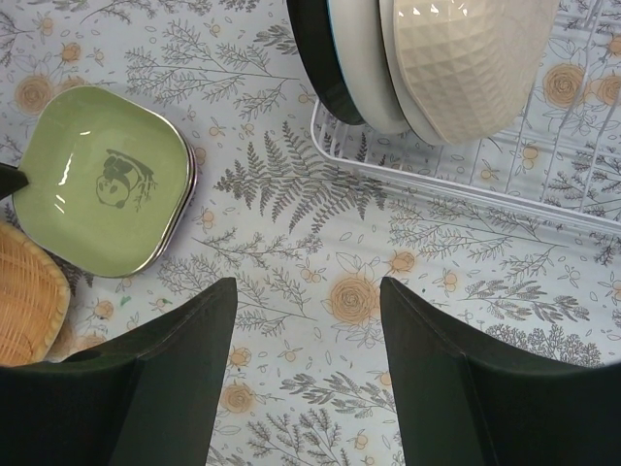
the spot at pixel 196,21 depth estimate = 35.7cm
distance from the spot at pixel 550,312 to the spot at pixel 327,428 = 22.4cm
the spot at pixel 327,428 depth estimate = 34.7cm
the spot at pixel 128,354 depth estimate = 7.6cm
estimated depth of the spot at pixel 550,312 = 33.1cm
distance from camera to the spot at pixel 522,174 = 33.3cm
